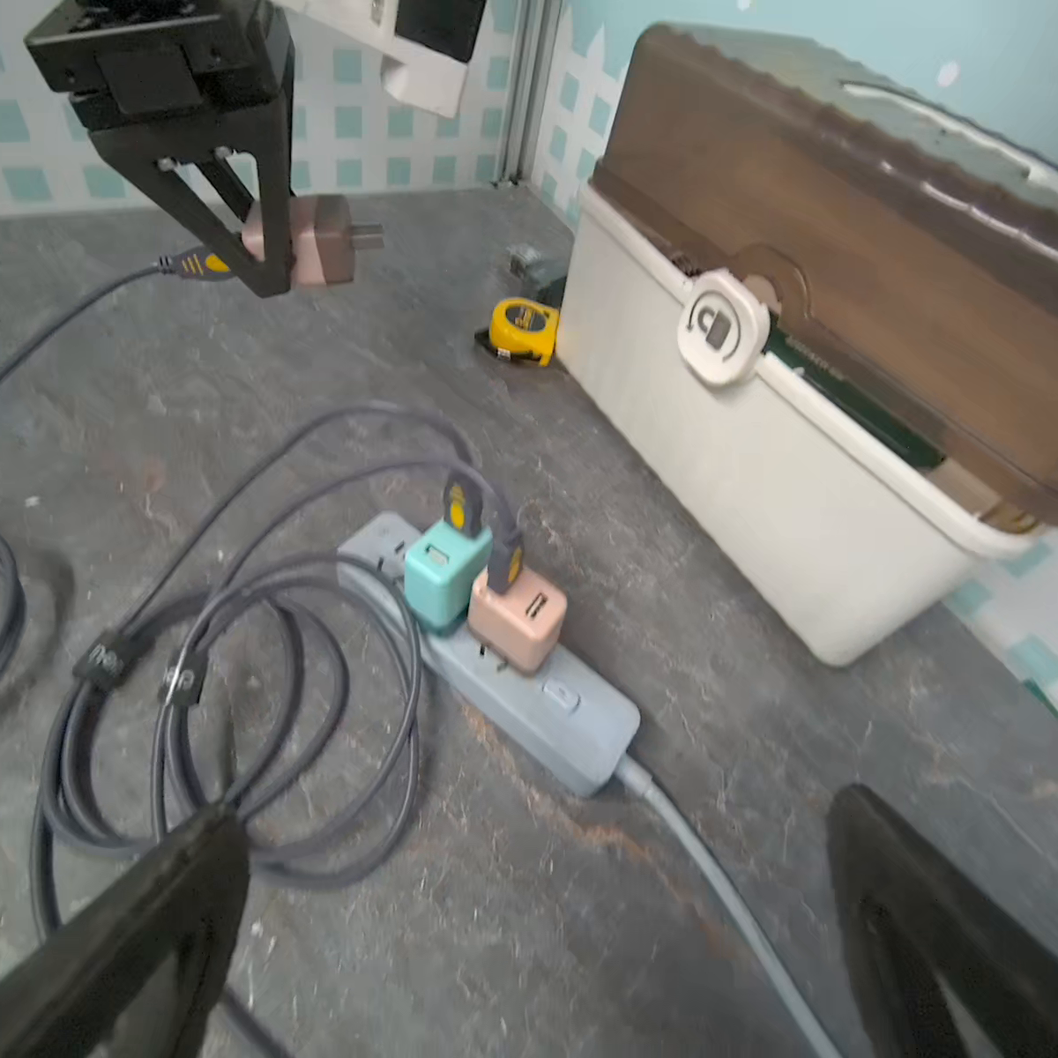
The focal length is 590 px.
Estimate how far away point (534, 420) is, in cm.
45.2
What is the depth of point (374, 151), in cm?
67.8
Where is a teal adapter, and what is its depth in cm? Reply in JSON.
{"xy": [444, 571], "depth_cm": 26.4}
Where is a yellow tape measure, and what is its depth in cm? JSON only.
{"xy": [525, 331], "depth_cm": 47.6}
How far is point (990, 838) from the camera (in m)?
0.316
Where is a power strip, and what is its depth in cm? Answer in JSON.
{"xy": [542, 714], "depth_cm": 28.1}
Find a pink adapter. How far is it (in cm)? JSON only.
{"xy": [517, 618], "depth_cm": 25.9}
